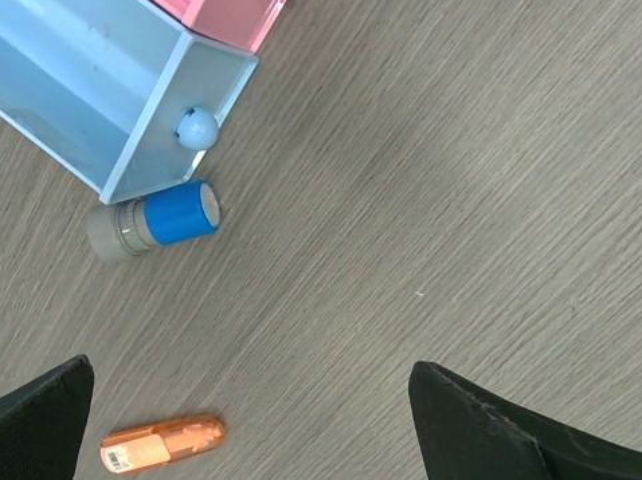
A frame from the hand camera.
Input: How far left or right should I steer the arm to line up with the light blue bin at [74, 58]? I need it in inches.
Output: It's 3.8 inches left.
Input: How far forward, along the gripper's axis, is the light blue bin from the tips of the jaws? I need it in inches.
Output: The light blue bin: 7.7 inches.
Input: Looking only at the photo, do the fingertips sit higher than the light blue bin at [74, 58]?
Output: No.
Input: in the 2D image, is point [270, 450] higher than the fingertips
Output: No.
